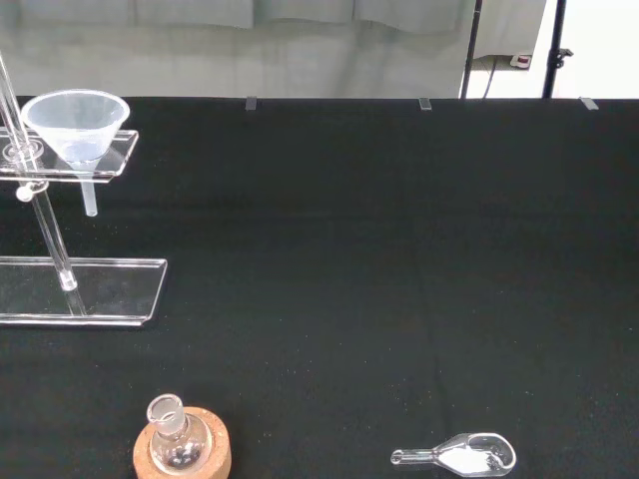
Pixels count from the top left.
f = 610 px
Give a pixel on the funnel, and its distance along the optical axis in centimetres.
=> column 76, row 124, 57.4 centimetres
Where in the image can you see a stand?
=> column 81, row 289
Does the spot at pixel column 297, row 342 fall at a range of less than 100 centimetres from the camera? True or false?
=> True
